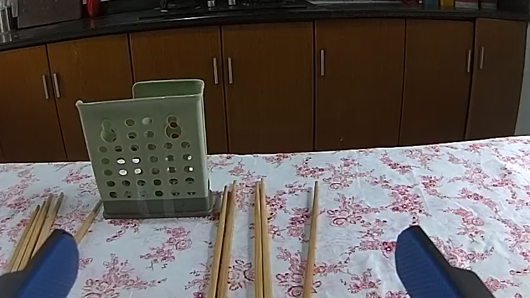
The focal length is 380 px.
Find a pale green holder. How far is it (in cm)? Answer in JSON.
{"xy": [145, 143], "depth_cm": 38.4}
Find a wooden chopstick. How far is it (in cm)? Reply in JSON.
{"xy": [221, 227], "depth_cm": 38.5}
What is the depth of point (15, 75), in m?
1.49
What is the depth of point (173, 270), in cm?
33.2
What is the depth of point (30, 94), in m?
1.52
